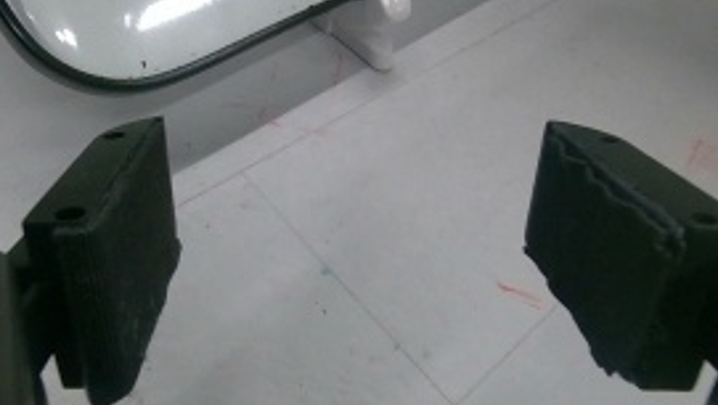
### How far off is the surface at 560,348 from whoever took this picture?
0.165 m

### Depth of the surface at 623,252 from the viewer?
0.087 m

### Does the surface at 690,51 lie beyond 0.5 m of the camera? Yes or no?
no

### How far away from the viewer does the surface at 584,260 sit?
0.097 m

### Find the depth of the surface at 253,311.
0.153 m

### Which is nearer to the camera, would you say: the surface at 215,43 or the surface at 67,80?
the surface at 67,80

### Measure how far the surface at 560,348 and the surface at 215,43 are from each other.
0.131 m

